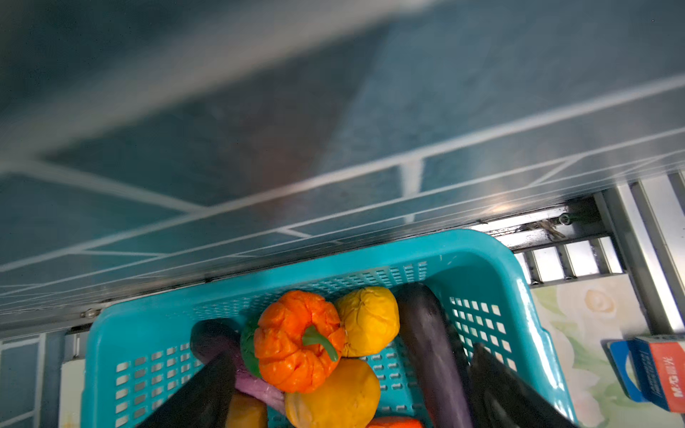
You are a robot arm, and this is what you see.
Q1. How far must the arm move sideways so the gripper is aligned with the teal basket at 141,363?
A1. left: 20 centimeters

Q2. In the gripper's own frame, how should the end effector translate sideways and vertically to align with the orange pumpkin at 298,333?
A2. left: 3 centimeters and down: 6 centimeters

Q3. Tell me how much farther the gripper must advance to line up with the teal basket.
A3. 9 centimeters

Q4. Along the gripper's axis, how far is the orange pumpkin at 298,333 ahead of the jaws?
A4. 6 centimeters

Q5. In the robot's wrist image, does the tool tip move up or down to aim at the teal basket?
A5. down

